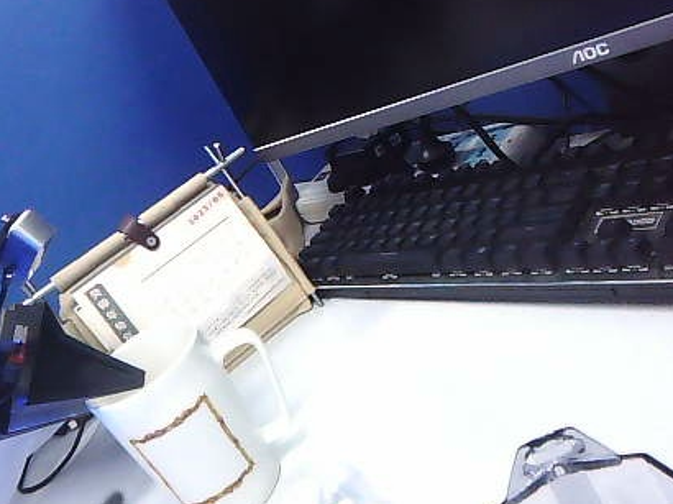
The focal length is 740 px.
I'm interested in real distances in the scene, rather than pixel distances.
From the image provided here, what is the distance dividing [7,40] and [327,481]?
22.43 inches

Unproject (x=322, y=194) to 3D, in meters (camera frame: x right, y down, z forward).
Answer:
(-0.016, -0.065, 0.838)

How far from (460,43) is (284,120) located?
181 millimetres

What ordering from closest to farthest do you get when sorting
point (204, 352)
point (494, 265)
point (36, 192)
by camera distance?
point (204, 352) → point (494, 265) → point (36, 192)

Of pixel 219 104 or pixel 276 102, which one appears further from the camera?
pixel 219 104

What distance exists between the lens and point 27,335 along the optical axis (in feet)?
1.39

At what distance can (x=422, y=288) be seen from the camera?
1.950 feet

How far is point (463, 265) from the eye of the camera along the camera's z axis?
565 mm

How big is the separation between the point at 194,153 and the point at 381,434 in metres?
0.53

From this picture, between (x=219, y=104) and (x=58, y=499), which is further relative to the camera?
(x=219, y=104)

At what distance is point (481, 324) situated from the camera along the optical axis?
550mm

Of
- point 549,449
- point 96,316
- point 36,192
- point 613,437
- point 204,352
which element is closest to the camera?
point 549,449

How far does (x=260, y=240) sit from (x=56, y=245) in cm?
25.7

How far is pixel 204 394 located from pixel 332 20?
29.6 centimetres

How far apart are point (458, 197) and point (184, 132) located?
414mm

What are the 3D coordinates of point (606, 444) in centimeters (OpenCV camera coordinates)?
(14.2, 10.1, 41.2)

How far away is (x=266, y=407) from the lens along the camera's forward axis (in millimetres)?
596

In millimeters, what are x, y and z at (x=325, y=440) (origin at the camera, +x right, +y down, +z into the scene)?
(-8, 131, 527)

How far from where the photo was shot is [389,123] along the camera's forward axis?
0.60 m

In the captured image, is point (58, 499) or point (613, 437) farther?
point (58, 499)

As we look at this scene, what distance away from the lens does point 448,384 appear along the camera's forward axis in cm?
51.2

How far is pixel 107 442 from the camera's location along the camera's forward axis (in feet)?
2.21

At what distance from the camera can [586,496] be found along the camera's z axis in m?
0.29
